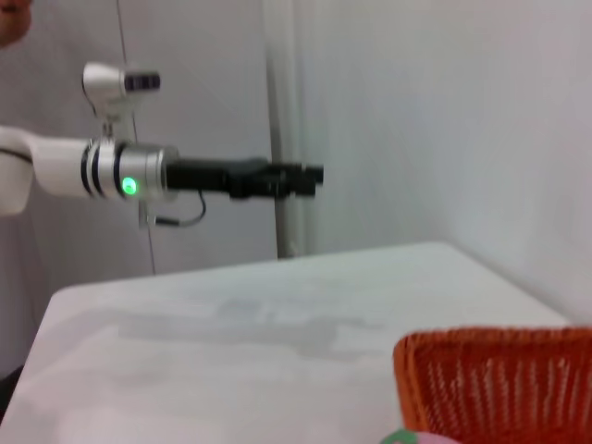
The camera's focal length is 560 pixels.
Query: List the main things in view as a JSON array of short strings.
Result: ["robot arm", "camera mounted on the arm", "black gripper", "white table", "orange-red basket", "pink and green object", "pale wall"]
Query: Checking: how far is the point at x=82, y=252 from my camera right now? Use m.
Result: The depth is 1.69 m.
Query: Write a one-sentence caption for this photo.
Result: A white robot arm with a black gripper reaches over a white table with an orange-red basket in the corner.
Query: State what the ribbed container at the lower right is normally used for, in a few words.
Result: Holding or carrying small items
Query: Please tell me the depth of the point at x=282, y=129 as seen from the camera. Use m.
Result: I'd estimate 1.72 m.
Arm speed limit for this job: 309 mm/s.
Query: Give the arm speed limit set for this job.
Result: 309 mm/s
